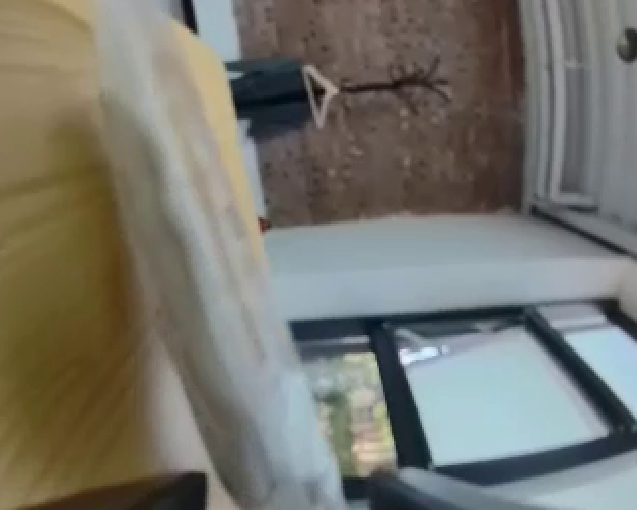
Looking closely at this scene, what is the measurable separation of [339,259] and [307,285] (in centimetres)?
27.6

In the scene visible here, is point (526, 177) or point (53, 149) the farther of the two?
point (526, 177)

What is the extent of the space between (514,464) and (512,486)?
6.7 centimetres

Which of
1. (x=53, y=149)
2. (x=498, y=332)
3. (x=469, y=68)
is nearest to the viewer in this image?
(x=53, y=149)

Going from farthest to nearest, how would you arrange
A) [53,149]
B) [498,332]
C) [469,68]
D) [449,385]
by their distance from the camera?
1. [469,68]
2. [498,332]
3. [449,385]
4. [53,149]

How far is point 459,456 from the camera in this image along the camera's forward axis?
0.898m

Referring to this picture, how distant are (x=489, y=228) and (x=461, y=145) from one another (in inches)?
29.36

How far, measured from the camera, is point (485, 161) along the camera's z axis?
2.455m

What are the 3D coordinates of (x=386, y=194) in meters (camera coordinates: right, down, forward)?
(0.553, -0.504, 2.539)

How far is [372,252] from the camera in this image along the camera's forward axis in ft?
5.768

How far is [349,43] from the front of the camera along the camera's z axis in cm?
218.2

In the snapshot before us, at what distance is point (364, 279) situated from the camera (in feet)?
4.942

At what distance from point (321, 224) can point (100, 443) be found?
2534mm

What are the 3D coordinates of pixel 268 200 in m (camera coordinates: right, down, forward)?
(-0.402, -0.458, 2.536)

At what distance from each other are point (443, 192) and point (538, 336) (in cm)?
147.7

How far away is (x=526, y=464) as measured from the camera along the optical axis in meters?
0.684

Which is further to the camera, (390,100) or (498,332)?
(390,100)

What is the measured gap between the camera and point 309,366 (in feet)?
5.266

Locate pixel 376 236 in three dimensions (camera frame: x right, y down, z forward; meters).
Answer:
(0.386, -0.127, 2.074)

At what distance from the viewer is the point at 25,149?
0.084 meters

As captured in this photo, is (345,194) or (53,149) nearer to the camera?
(53,149)

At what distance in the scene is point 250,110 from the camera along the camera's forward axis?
6.968ft

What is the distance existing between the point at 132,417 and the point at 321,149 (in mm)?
2484
